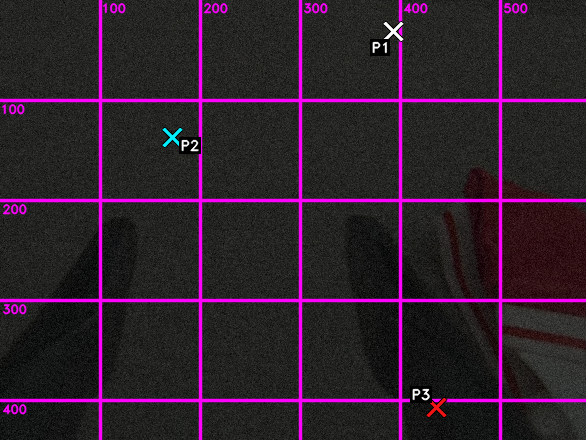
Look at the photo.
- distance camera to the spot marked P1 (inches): 15.0
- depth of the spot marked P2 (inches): 10.1
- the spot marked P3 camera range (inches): 2.9
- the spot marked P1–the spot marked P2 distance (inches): 8.0
